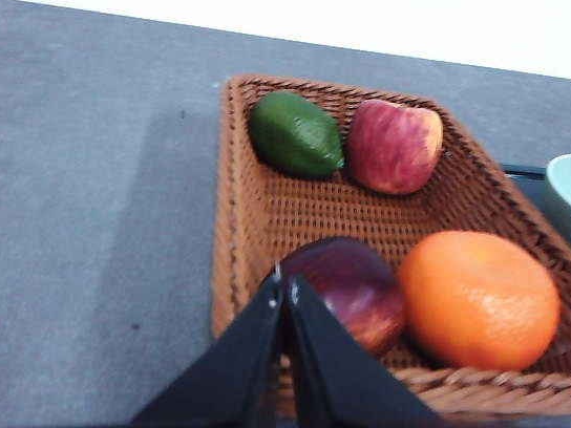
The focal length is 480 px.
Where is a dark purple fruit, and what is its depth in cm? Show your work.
Location: (352, 292)
Edges: (304, 245), (403, 327)
Apparent size = √((403 − 304)² + (327 − 245)²) = 129 px
Actual size ≈ 5.7 cm
Distance = focal length × actual size / apparent size = 480 × 5.7 / 129 = 21.2 cm
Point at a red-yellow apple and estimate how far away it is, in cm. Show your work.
Location: (394, 146)
Edges: (348, 139), (439, 158)
Apparent size = √((439 − 348)² + (158 − 139)²) = 93 px
Actual size ≈ 6.9 cm
Distance = focal length × actual size / apparent size = 480 × 6.9 / 93 = 35.6 cm
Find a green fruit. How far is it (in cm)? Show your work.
Location: (295, 133)
Edges: (250, 111), (343, 163)
Apparent size = √((343 − 250)² + (163 − 111)²) = 107 px
Actual size ≈ 8.3 cm
Distance = focal length × actual size / apparent size = 480 × 8.3 / 107 = 37.2 cm
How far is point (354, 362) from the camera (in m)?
0.08
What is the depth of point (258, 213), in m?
0.31
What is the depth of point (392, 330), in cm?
21.0
